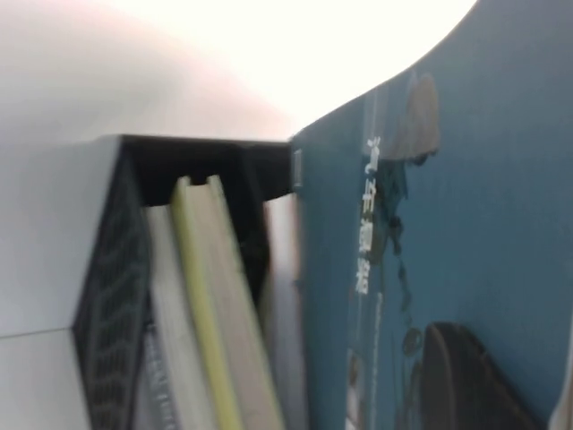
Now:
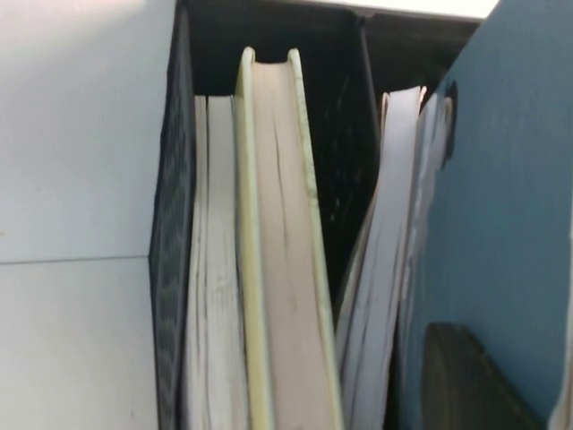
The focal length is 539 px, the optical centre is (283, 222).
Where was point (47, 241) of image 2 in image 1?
out of view
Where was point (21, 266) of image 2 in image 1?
out of view
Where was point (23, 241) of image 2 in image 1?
out of view
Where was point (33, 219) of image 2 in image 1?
out of view
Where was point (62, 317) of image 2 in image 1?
out of view
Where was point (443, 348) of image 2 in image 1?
on the gripper
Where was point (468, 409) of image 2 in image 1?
on the gripper
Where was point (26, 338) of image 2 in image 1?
out of view
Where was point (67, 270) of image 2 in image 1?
out of view
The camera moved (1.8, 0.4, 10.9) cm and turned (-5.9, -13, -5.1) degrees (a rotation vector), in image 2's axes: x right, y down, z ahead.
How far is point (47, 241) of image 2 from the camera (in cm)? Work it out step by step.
In image 1: out of view, so can't triangulate
Depth ≈ 41.1 cm
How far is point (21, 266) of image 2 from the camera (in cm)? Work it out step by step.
In image 1: out of view, so can't triangulate
Depth ≈ 44.1 cm
